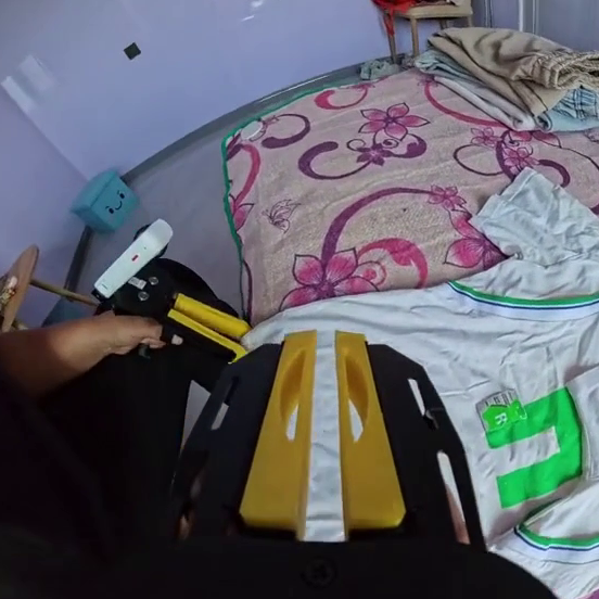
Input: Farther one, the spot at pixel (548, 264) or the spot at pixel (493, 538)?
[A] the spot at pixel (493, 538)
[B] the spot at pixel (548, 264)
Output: B
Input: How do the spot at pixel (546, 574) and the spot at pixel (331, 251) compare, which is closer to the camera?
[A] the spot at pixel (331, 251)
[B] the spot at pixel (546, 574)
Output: B
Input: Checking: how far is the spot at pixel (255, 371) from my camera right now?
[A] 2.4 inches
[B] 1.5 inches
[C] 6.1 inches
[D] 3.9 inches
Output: D
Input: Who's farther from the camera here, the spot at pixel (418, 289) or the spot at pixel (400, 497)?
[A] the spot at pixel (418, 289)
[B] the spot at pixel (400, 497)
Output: A
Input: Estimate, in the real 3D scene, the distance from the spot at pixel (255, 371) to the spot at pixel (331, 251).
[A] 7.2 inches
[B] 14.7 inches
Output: B
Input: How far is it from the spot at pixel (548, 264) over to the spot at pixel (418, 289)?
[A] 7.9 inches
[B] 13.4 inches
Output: A
